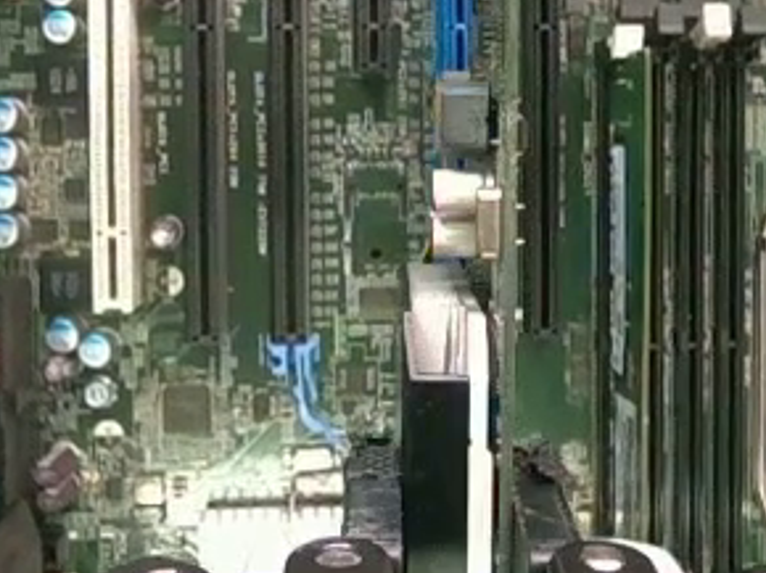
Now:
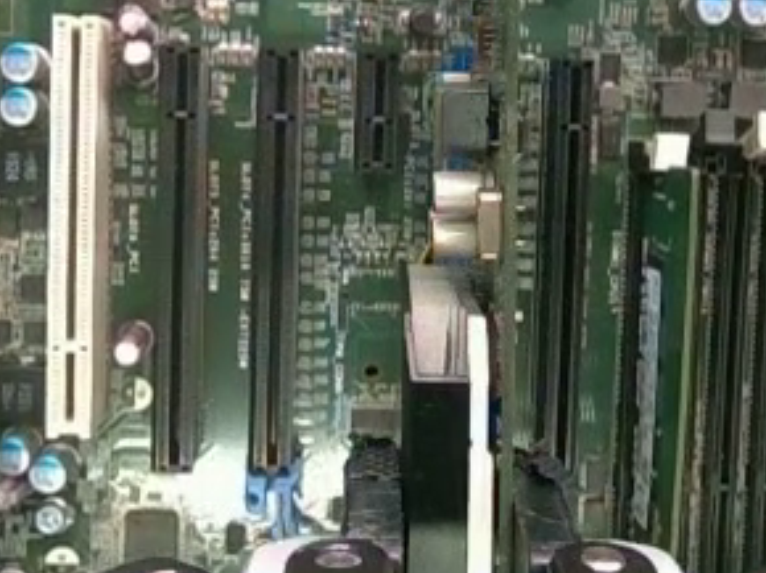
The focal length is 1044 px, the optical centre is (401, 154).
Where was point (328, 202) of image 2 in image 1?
[332, 104]
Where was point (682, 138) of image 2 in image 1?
[637, 28]
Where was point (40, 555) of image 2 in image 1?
[89, 428]
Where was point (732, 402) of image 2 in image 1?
[696, 270]
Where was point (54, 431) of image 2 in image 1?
[100, 307]
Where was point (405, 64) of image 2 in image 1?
out of view
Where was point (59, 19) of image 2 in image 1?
out of view
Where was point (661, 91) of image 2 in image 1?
out of view
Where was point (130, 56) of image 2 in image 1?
out of view
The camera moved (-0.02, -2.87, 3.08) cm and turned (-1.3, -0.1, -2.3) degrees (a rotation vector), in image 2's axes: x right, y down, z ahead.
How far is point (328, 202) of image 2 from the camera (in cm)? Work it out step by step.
Match in image 1: (332, 104)
Lens distortion: small
With the camera's turn undone = (332, 104) rotated by (1.3, 0.1, 2.3) degrees = (336, 78)
Shift in y = 78 − 202 = -124 px
Pixels from centre = 78 − 154 = -76 px
Depth = (focal length × move down − pixels from centre × move ahead) ÷ shift = (1044 × (-2.87) − (-76) × 3.08) ÷ (-124) = (-2996.28 − (-234.08)) ÷ (-124) = -2762.2 ÷ (-124) = 22.3 cm
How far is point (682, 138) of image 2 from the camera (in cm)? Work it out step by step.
Match in image 1: (637, 28)
Lens distortion: small
With the camera's turn undone = (637, 28) rotated by (1.3, 0.1, 2.3) degrees = (645, 14)
Shift in y = 14 − 138 = -124 px
Pixels from centre = 14 − 154 = -140 px
Depth = (focal length × move down − pixels from centre × move ahead) ÷ shift = (1044 × (-2.87) − (-140) × 3.08) ÷ (-124) = (-2996.28 − (-431.2)) ÷ (-124) = -2565.08 ÷ (-124) = 20.7 cm
